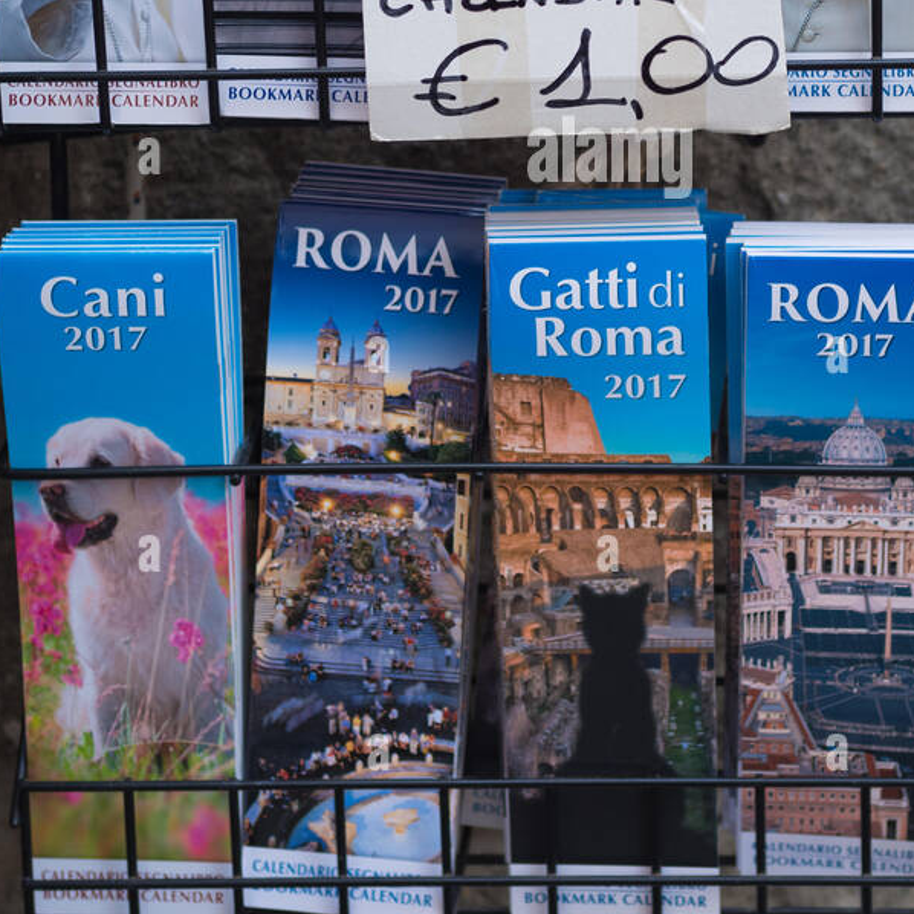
| sensor-to-handwritten price sign at [578, 43] distance | 505 mm. |
